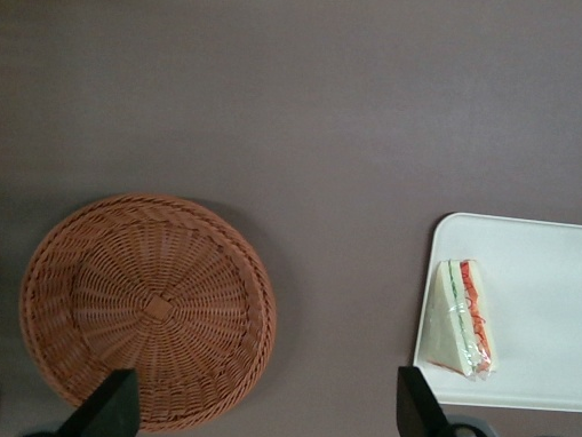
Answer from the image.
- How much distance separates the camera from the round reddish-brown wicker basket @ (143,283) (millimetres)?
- 547 millimetres
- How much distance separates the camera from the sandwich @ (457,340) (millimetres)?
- 557 millimetres
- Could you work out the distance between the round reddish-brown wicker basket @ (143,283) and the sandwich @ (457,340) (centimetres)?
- 39.9 centimetres
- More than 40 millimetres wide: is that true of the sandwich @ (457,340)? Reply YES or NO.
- YES
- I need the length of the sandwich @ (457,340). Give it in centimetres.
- 14.2 centimetres
